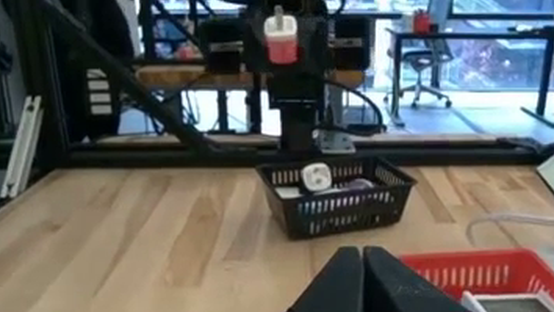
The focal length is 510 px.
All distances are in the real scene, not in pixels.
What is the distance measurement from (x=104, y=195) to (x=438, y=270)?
45.3cm

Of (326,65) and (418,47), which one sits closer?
(326,65)

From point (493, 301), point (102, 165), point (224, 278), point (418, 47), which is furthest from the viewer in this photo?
point (418, 47)

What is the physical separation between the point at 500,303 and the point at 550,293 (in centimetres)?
4.5

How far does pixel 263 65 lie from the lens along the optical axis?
1.794ft

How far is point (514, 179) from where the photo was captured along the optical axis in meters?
0.693

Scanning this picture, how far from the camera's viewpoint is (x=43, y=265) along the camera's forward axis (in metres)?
0.496

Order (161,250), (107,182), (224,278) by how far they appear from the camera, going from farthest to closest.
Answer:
(107,182), (161,250), (224,278)

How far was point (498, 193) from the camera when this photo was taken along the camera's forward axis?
64.3cm

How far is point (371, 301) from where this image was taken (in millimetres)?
87

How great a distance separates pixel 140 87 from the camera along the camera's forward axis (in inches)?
29.91

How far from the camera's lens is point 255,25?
0.553 meters

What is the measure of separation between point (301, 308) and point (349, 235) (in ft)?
1.540

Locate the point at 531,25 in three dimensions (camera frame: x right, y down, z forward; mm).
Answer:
(1909, -976, 3703)

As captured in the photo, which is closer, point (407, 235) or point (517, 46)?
point (407, 235)

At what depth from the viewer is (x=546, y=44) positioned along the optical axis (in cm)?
361.0

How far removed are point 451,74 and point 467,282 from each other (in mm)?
3717

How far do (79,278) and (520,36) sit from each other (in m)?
3.858

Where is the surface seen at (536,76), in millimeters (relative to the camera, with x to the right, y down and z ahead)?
(1989, -615, 3770)

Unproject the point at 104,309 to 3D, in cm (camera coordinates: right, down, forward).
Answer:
(-14.1, 12.6, 42.3)

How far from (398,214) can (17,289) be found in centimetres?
37.6

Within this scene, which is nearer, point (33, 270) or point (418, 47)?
point (33, 270)

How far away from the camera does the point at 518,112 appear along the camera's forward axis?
358.2 cm
